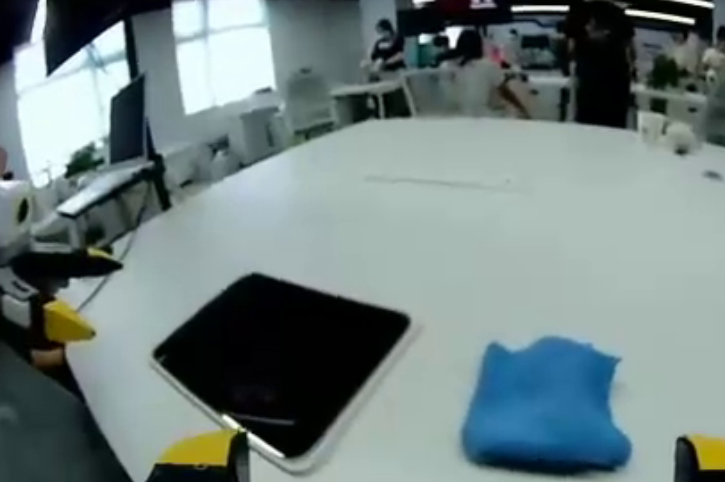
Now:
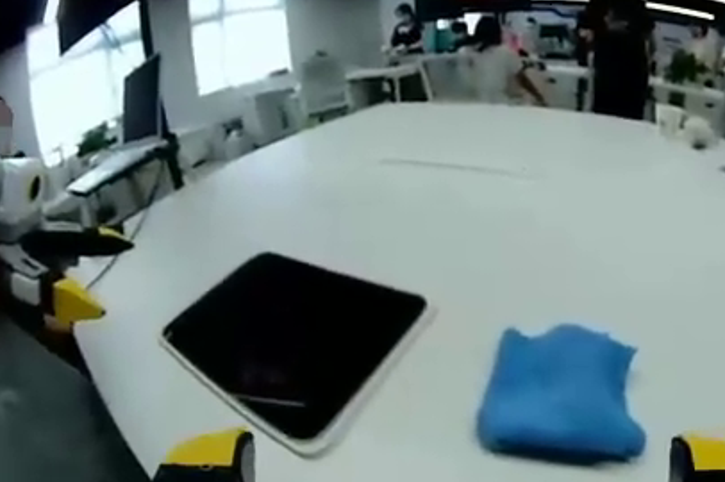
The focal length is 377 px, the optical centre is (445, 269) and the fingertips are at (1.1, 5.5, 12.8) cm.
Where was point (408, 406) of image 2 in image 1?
[394, 421]
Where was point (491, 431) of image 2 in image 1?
[477, 444]
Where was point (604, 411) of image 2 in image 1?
[589, 422]
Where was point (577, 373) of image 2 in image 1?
[561, 385]
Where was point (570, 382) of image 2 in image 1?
[553, 394]
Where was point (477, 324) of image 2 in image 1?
[462, 338]
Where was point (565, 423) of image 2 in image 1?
[549, 435]
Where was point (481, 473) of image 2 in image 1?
out of view
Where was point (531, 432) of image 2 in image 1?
[516, 445]
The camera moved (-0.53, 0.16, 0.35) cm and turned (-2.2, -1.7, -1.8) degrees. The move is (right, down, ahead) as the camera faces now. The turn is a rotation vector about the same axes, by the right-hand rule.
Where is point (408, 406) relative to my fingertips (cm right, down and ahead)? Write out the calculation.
Match in image 1: (394, 421)
Lens distortion: small
Corrected for the turn = (394, 421) rotated by (2.2, 1.7, 1.8) degrees = (402, 402)
Disparity in x = 402 - 408 = -6 px, too small to triangulate
Depth ≈ 23.1 cm
Right of the camera ≈ -2.4 cm
Down from the camera ≈ 8.8 cm
From the fingertips = (right, down, depth) - fingertips = (-2.4, 8.8, 23.1) - (1.1, 5.5, 12.8) = (-3.5, 3.3, 10.3) cm
Would closing now pinch that exact spot? no
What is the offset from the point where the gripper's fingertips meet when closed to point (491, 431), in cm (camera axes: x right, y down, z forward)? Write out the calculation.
Match in image 1: (477, 444)
Lens distortion: small
Corrected for the turn = (477, 444) rotated by (2.2, 1.7, 1.8) degrees = (482, 428)
Disparity in x = 482 - 491 = -9 px, too small to triangulate
Depth ≈ 19.6 cm
Right of the camera ≈ 2.6 cm
Down from the camera ≈ 9.0 cm
From the fingertips = (right, down, depth) - fingertips = (2.6, 9.0, 19.6) - (1.1, 5.5, 12.8) = (1.5, 3.5, 6.8) cm
Would closing now pinch that exact spot? no
